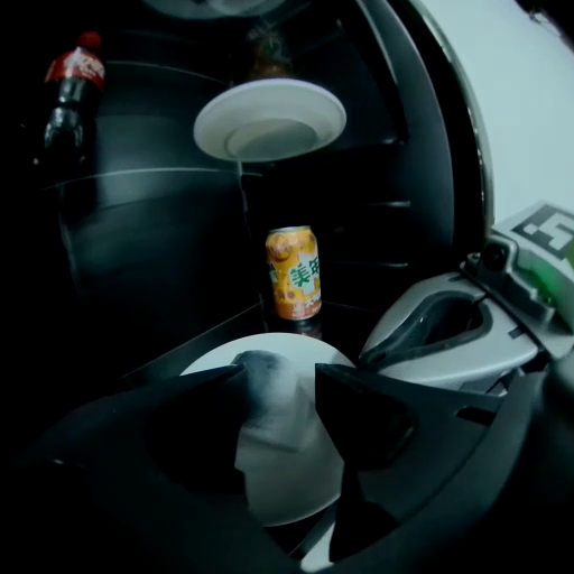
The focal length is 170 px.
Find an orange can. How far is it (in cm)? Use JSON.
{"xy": [294, 272], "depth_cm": 19.1}
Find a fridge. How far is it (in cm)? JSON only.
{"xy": [142, 178], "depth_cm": 16.1}
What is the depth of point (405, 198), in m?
0.151
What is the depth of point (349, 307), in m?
0.244
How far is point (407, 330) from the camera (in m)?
0.091
